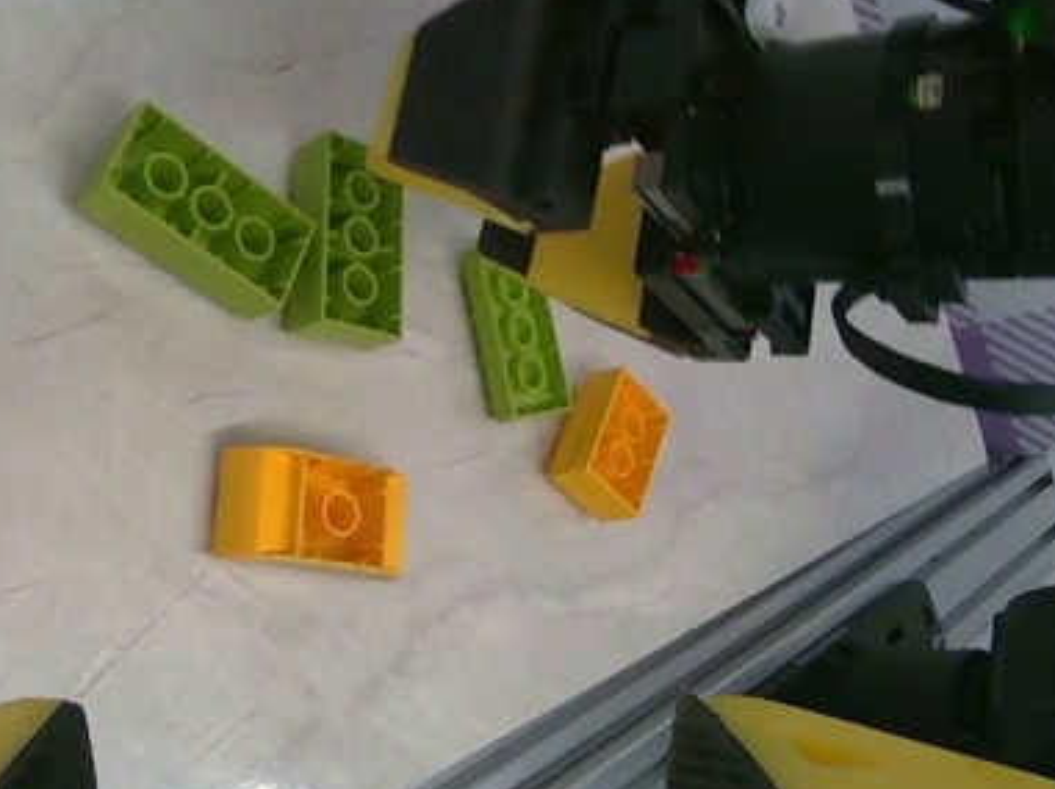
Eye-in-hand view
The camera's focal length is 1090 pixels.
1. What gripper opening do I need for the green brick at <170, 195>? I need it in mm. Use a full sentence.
The span of the green brick at <170, 195> from edge to edge is 36 mm.
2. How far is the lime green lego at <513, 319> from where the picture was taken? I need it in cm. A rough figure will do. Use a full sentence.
The estimated depth of the lime green lego at <513, 319> from the camera is 40 cm.
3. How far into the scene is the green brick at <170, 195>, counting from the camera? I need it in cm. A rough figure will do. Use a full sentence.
The camera sees the green brick at <170, 195> at a depth of 31 cm.
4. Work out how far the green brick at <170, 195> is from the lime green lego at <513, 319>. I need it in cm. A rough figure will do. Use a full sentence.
As the crow flies, the green brick at <170, 195> to the lime green lego at <513, 319> is 15 cm.
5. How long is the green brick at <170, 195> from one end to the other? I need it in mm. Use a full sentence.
From one end to the other, the green brick at <170, 195> is roughly 62 mm.
